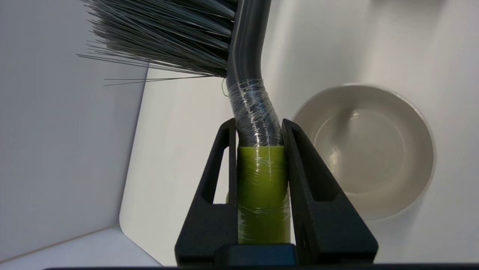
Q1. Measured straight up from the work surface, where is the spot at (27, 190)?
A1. Measured up from the work surface, the spot at (27, 190) is at 149 millimeters.

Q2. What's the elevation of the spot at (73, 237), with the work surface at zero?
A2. The spot at (73, 237) is 82 millimeters above the work surface.

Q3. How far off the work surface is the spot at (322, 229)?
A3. Measured up from the work surface, the spot at (322, 229) is at 201 millimeters.

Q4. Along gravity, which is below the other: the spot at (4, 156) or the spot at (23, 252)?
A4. The one that's lower is the spot at (23, 252).

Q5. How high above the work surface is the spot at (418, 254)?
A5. Relative to the work surface, the height of the spot at (418, 254) is 0 millimeters.

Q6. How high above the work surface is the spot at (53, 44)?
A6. Measured up from the work surface, the spot at (53, 44) is at 143 millimeters.

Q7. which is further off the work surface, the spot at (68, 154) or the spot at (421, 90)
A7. Of the spot at (68, 154) and the spot at (421, 90), the spot at (68, 154) is higher.

